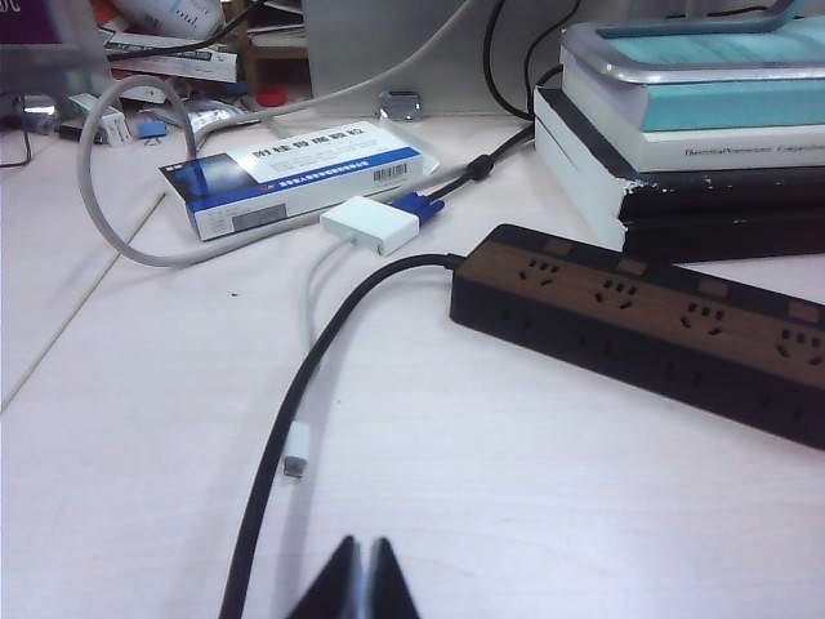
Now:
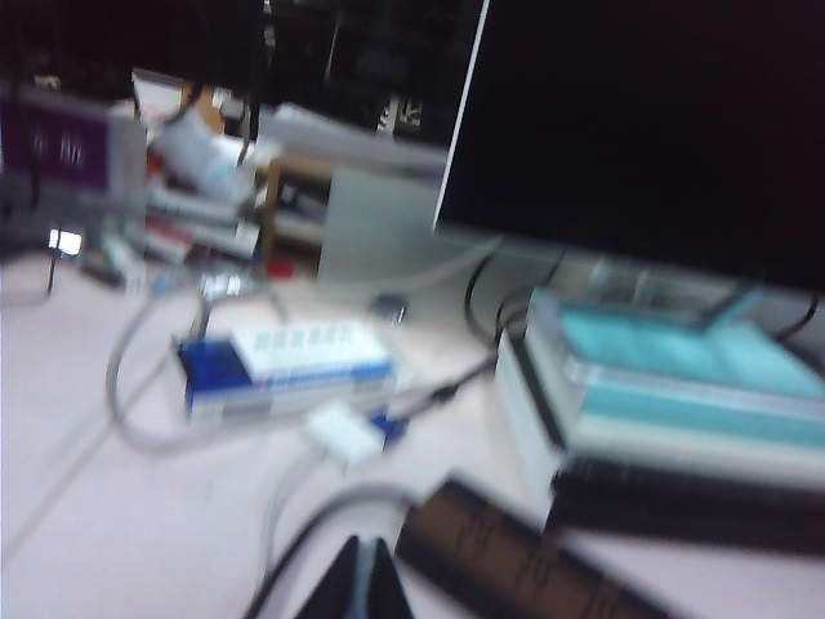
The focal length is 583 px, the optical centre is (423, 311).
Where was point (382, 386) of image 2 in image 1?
[406, 172]
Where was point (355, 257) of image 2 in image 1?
[347, 51]
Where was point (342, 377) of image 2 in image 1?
[359, 172]
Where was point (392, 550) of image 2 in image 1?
[449, 310]
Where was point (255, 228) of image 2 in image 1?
[232, 55]
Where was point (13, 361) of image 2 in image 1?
[1, 221]
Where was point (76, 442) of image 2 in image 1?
[80, 275]
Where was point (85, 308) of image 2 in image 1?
[69, 165]
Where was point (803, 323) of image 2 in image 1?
out of view
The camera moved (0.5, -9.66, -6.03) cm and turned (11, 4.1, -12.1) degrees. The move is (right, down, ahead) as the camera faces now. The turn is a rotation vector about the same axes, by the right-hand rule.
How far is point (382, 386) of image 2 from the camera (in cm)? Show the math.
Same point in image 1: (406, 172)
Lens distortion: small
Corrected for the turn = (406, 172) rotated by (-11, -4.1, 12.1) degrees = (383, 281)
Parallax in y = 281 - 386 = -105 px
Pixels from centre = 281 - 311 = -30 px
Depth = (focal length * move down - pixels from centre * move ahead) / parallax = (583 * (-9.66) - (-30) * (-6.03)) / (-105) = (-5631.78 - 180.9) / (-105) = -5812.68 / (-105) = 55.4 cm
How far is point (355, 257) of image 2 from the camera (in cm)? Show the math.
Same point in image 1: (347, 51)
Lens distortion: small
Corrected for the turn = (347, 51) rotated by (-11, -4.1, 12.1) degrees = (353, 160)
Parallax in y = 160 - 257 = -97 px
Pixels from centre = 160 - 311 = -151 px
Depth = (focal length * move down - pixels from centre * move ahead) / parallax = (583 * (-9.66) - (-151) * (-6.03)) / (-97) = (-5631.78 - 910.53) / (-97) = -6542.31 / (-97) = 67.4 cm
